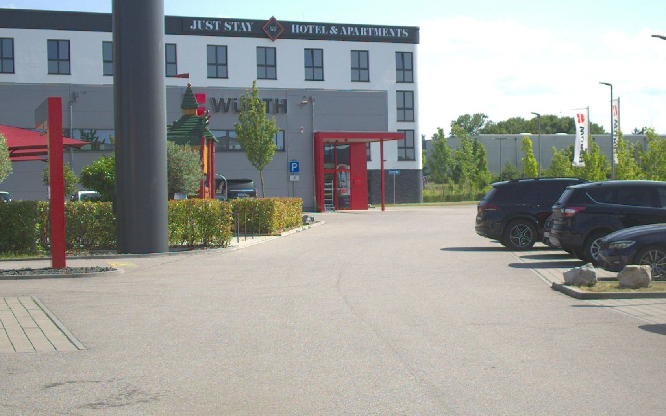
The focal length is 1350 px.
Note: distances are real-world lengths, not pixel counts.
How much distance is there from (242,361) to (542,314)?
590 centimetres

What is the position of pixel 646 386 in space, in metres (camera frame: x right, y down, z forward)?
(2.55, 1.44, 10.94)

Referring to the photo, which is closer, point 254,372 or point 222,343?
point 254,372

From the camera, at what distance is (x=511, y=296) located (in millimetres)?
20071

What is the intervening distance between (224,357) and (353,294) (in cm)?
792

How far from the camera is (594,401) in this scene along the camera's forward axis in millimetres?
10181

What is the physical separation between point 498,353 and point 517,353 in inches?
7.8

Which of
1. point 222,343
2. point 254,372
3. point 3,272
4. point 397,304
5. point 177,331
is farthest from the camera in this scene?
point 3,272

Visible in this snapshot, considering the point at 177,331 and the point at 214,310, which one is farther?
the point at 214,310

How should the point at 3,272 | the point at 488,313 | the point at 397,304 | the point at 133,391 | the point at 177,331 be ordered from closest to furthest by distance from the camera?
the point at 133,391, the point at 177,331, the point at 488,313, the point at 397,304, the point at 3,272

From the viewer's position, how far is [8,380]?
11.4 m

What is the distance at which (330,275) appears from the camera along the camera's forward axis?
24.8 metres

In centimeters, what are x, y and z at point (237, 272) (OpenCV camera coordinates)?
(-181, 121, 2545)

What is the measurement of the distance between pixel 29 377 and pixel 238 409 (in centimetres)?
268

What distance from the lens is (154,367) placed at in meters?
12.2

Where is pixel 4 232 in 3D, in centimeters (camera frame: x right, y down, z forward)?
(-743, 55, 3051)

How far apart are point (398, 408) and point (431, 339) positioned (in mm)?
4684

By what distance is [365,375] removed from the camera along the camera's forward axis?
458 inches

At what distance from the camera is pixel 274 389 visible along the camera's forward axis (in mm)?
10745

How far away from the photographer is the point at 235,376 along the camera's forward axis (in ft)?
38.0

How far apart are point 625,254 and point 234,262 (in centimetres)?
878

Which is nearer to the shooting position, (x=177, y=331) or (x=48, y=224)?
(x=177, y=331)

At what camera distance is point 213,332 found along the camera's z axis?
15.3 metres
